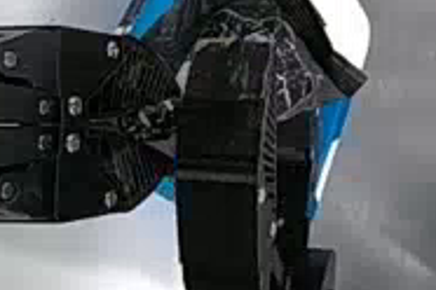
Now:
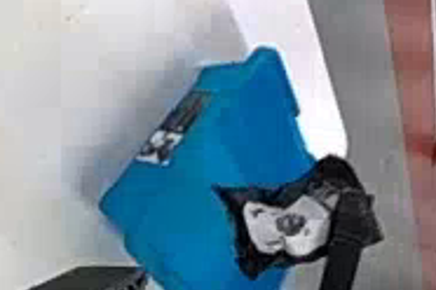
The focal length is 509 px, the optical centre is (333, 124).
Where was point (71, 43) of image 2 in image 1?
out of view
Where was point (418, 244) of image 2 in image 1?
out of view
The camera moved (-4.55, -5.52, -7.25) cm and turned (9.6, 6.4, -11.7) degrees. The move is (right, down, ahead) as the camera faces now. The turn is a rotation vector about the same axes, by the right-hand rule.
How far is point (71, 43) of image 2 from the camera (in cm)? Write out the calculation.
Match in image 1: out of view, so can't triangulate
Depth by eye ~ 38.5 cm
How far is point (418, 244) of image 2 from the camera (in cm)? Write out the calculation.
Match in image 1: out of view, so can't triangulate
Depth by eye ~ 549.9 cm
